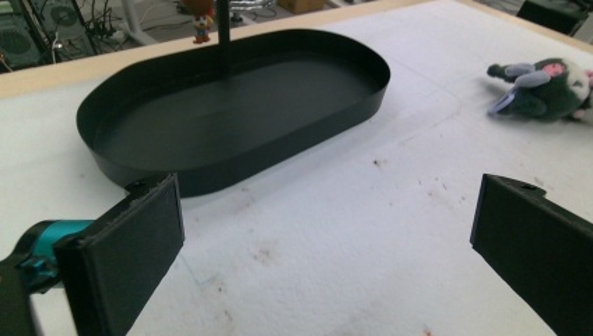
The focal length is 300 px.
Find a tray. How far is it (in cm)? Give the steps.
Location: (231, 114)
Edge pixels: (89, 148), (389, 73)
Size in pixels = sqrt((389 - 89)^2 + (148 - 73)^2) = 309 px
Actual size: about 29.1 cm
Depth = focal length * actual size / size in pixels = 300 * 29.1 / 309 = 28.3 cm
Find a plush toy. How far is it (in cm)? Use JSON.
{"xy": [540, 87], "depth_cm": 31.3}
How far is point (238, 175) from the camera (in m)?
0.229
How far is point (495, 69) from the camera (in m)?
0.368
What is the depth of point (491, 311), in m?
0.184
